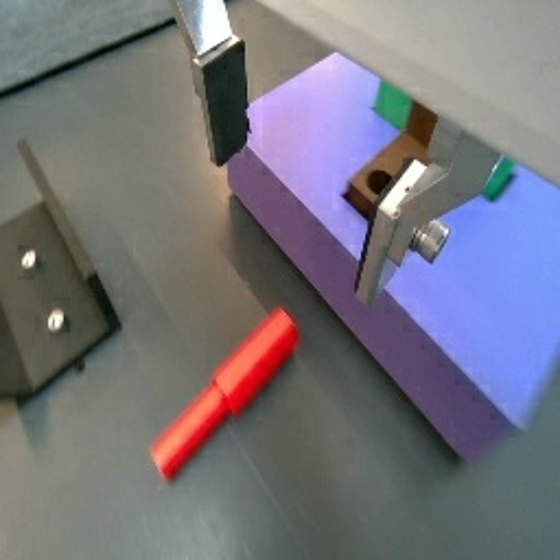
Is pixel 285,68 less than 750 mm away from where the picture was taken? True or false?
true
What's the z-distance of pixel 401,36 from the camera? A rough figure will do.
65 mm
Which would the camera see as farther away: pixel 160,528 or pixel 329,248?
pixel 329,248
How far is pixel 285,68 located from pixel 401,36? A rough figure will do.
358 mm
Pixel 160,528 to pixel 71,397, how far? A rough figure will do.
86 mm
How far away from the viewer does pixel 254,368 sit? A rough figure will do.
204 mm
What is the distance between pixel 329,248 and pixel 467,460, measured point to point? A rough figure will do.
122 mm
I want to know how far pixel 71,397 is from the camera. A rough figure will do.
212 mm
